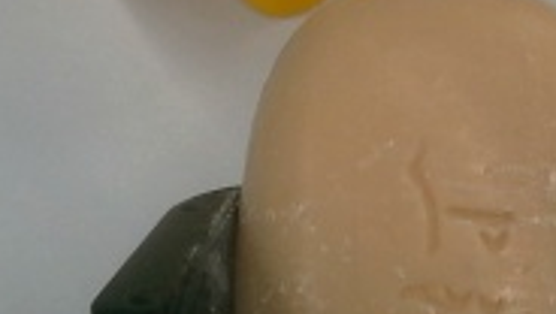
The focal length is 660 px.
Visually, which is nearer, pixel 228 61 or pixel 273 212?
pixel 273 212

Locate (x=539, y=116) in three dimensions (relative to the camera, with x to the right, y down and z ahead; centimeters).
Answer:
(3.0, -0.5, 7.3)

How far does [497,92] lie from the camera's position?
0.242ft

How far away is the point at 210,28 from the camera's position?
0.612ft

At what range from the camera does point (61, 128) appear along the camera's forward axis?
0.180 m

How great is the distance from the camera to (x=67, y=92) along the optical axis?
0.183 metres

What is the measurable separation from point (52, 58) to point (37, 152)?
27 millimetres

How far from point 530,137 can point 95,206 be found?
0.124 m

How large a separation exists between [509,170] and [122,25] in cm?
14.1

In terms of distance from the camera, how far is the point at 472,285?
0.067 m

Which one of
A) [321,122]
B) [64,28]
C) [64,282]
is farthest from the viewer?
[64,28]

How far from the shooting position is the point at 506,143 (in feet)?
0.233

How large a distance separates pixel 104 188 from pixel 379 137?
0.370 feet

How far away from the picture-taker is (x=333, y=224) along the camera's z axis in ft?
0.237

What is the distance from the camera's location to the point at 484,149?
0.071 m

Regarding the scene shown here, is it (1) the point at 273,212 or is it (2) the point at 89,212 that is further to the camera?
(2) the point at 89,212

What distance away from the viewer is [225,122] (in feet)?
0.577

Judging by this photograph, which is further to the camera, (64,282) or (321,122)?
(64,282)

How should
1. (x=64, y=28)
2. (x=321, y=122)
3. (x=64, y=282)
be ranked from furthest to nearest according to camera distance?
(x=64, y=28)
(x=64, y=282)
(x=321, y=122)

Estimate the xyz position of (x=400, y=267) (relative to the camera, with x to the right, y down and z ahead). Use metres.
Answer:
(0.013, 0.012, 0.069)

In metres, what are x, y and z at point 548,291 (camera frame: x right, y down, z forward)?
(0.029, 0.014, 0.066)

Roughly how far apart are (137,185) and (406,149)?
0.364ft
